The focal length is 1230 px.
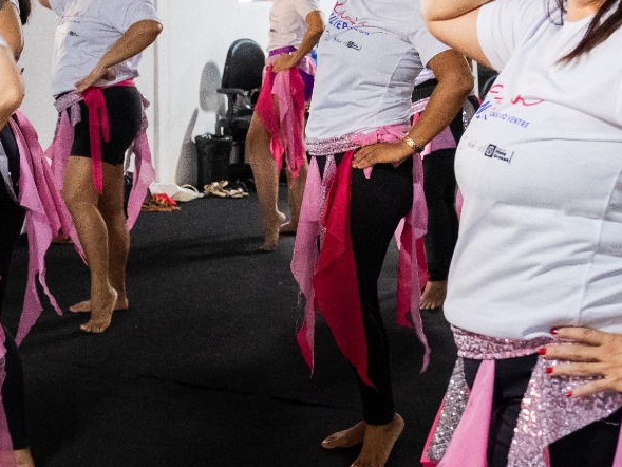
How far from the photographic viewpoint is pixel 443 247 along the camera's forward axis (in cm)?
538

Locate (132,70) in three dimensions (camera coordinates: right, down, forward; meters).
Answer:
(-0.73, -0.67, 4.98)

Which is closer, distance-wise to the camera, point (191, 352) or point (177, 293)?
point (191, 352)

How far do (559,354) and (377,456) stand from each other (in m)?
2.04

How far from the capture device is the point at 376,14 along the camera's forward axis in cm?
335

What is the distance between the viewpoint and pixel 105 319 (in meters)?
4.77

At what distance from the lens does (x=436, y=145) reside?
5151 millimetres

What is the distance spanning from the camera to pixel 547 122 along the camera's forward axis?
4.87 ft

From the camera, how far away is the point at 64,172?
4.86m

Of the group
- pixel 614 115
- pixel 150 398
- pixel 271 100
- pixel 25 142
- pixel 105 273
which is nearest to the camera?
pixel 614 115

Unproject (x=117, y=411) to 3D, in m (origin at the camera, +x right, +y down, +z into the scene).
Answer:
(-0.61, 0.56, 3.89)

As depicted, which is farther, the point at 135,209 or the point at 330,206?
the point at 135,209

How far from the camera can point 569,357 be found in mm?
1497

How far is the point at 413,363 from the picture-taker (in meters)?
4.51

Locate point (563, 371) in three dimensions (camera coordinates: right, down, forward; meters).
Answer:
(0.30, 0.16, 1.50)

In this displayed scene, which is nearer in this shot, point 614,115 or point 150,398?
point 614,115

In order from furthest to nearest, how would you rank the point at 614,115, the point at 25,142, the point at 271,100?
the point at 271,100, the point at 25,142, the point at 614,115

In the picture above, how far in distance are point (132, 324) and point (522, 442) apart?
3450 mm

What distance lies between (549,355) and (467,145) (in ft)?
0.93

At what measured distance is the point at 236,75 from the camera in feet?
27.6

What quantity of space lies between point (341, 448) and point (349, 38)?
3.88 ft

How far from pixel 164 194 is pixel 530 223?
6169mm

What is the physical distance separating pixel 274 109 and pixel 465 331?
4.79m
